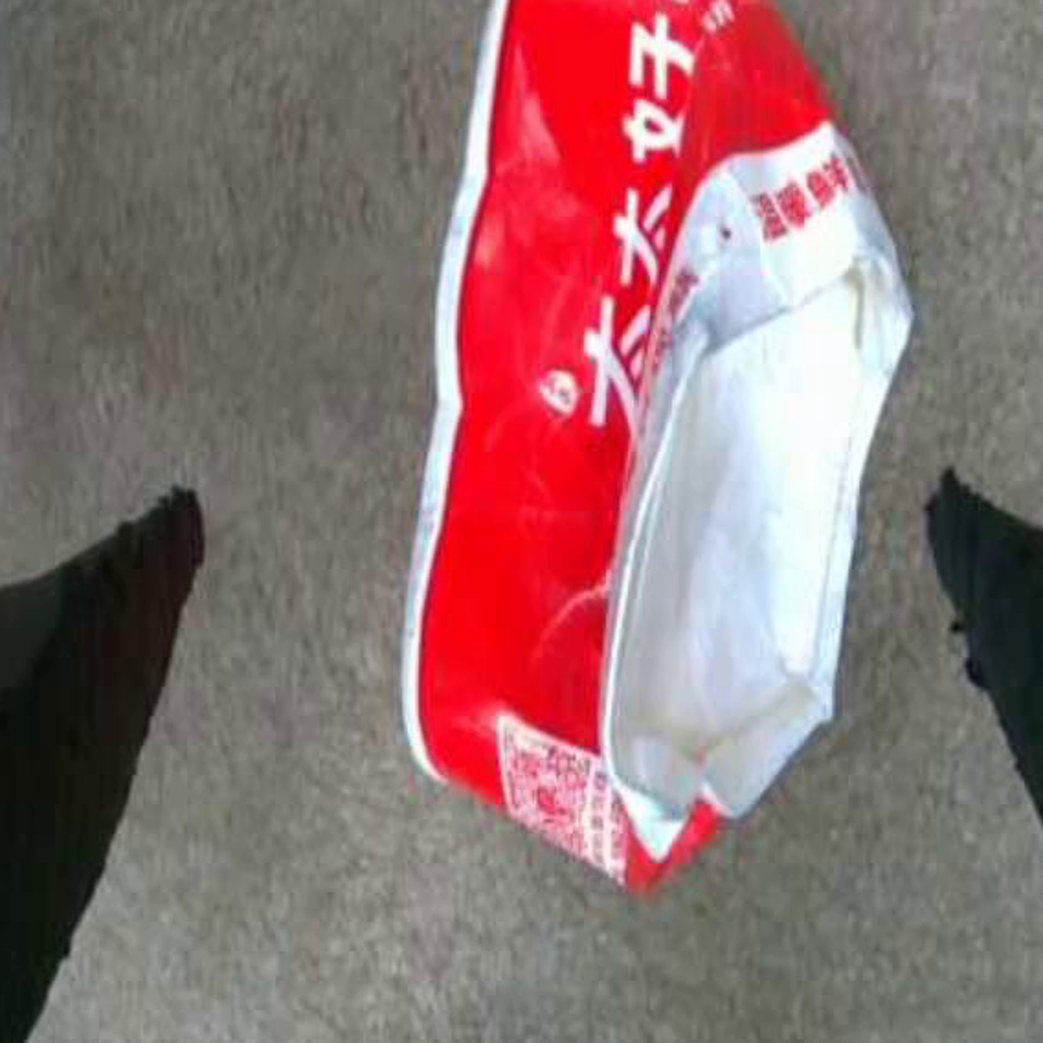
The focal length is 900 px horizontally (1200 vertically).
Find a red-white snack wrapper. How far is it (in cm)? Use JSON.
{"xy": [676, 311], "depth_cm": 15.0}
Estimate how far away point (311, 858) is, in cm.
28.9
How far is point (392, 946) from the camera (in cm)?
27.9
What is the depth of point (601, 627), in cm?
20.4
